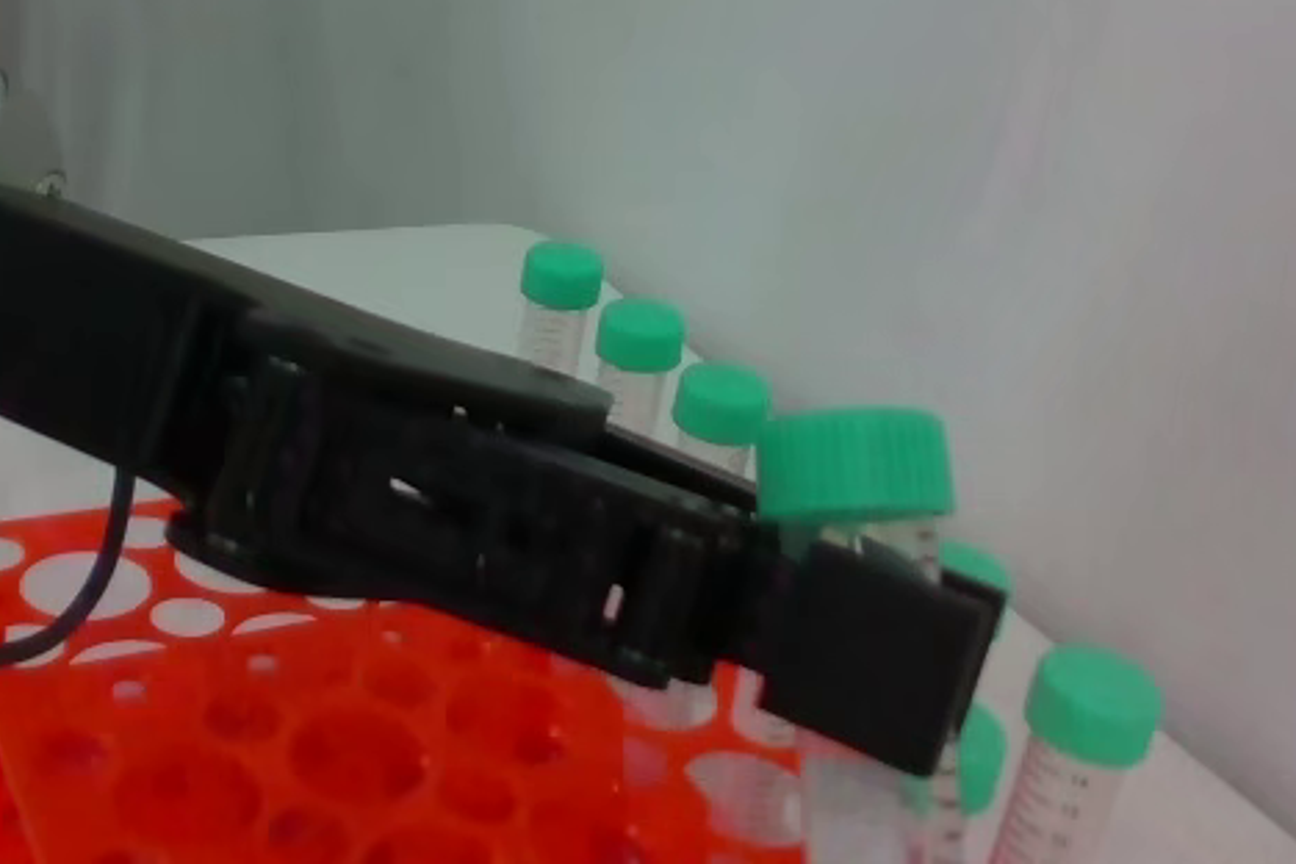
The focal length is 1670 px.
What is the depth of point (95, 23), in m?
1.264
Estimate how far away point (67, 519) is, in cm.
40.8
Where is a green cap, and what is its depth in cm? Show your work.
Location: (1095, 704)
Edges: (1069, 755), (1119, 656)
Apparent size = sqrt((1119 - 1069)^2 + (755 - 656)^2) = 111 px
Actual size: about 2.0 cm
Depth = focal length * actual size / apparent size = 1670 * 2.0 / 111 = 30.1 cm
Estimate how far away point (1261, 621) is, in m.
0.464
